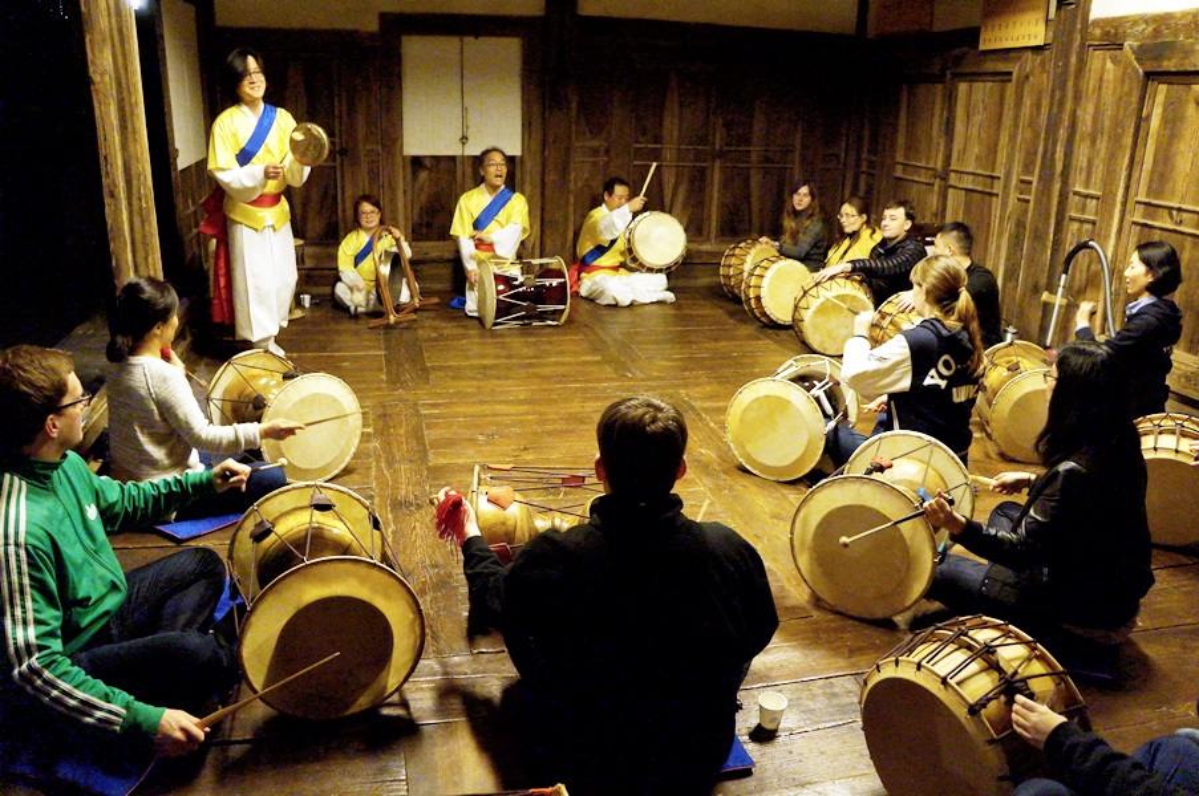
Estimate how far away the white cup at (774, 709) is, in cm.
267.6
